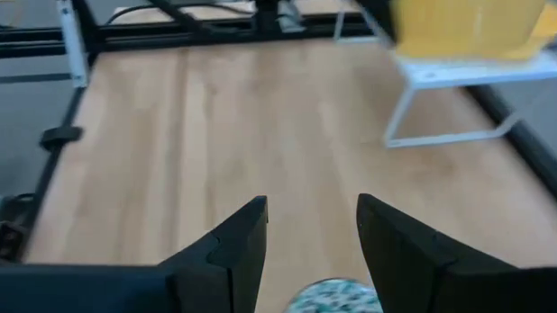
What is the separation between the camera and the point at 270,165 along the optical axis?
0.45m

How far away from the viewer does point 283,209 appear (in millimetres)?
404

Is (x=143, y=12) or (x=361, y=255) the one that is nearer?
(x=361, y=255)

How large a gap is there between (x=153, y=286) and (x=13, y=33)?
82.0cm

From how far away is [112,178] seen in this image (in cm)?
42.8

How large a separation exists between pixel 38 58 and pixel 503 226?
3.080 feet

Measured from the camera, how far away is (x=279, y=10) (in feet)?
2.11

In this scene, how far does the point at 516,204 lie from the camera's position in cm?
41.3

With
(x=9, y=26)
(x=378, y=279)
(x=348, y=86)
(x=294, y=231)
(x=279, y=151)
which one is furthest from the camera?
(x=9, y=26)

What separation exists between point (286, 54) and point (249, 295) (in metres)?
0.60

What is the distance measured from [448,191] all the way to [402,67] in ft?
0.64

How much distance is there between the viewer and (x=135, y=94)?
538mm

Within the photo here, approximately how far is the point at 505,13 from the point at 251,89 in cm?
39.0

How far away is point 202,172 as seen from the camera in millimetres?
438

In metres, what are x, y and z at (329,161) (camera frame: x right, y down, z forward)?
(0.080, 0.008, 0.455)

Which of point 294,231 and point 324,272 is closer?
point 324,272

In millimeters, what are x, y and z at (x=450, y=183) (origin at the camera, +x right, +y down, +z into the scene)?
(259, 40, 434)

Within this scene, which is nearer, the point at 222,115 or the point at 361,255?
the point at 361,255

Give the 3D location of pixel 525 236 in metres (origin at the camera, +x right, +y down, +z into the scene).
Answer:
(0.332, 0.109, 0.384)

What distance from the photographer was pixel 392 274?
77 millimetres

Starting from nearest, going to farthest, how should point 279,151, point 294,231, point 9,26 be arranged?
point 294,231
point 279,151
point 9,26

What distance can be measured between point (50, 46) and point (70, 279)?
746 millimetres

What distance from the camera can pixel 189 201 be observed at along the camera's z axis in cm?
40.8
